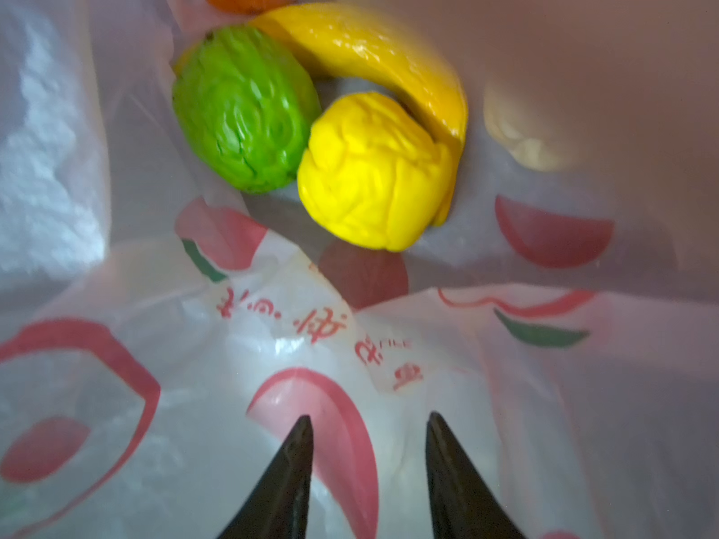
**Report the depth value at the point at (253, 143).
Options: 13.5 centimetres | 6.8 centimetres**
13.5 centimetres

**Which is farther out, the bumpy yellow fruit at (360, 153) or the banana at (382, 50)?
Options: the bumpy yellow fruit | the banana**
the banana

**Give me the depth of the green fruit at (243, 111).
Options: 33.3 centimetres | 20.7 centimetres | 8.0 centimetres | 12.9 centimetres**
12.9 centimetres

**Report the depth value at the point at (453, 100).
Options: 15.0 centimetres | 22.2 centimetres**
15.0 centimetres

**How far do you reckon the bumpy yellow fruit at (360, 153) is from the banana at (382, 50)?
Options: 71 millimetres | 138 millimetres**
71 millimetres

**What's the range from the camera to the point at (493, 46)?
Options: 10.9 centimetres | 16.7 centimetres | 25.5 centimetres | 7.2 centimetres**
16.7 centimetres

